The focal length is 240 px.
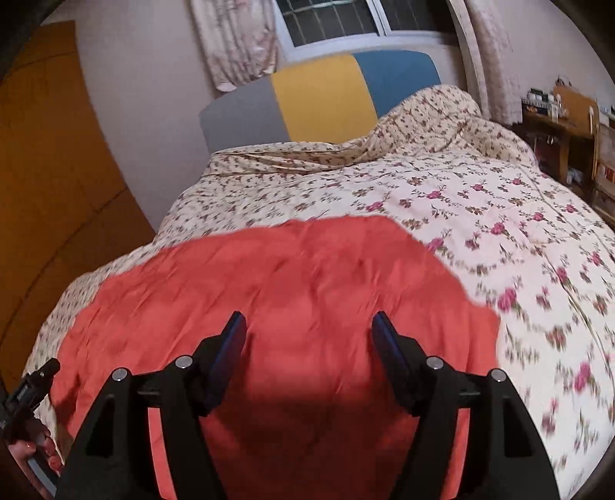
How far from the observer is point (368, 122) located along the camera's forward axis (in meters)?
0.848

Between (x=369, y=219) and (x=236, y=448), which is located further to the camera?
(x=369, y=219)

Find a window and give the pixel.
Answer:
(330, 19)

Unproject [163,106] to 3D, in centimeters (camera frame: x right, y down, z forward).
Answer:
(-90.9, -96.1, 105.6)

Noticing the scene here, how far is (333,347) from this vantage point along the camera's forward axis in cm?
12.0

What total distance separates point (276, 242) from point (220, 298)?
80mm

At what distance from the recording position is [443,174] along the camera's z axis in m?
0.367

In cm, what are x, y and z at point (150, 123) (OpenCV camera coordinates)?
(-104.2, -89.5, 111.7)

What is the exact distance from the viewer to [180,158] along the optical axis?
1.299 metres

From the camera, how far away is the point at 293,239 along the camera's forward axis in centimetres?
22.1

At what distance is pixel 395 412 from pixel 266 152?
0.997 m

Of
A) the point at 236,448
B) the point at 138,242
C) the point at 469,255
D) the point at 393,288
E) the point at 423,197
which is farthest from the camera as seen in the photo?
the point at 138,242

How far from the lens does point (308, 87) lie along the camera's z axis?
32.02 inches

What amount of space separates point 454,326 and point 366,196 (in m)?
0.305

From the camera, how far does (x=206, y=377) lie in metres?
0.069

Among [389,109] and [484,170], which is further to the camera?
[389,109]

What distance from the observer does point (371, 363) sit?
0.107m

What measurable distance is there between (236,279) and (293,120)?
35.96 inches
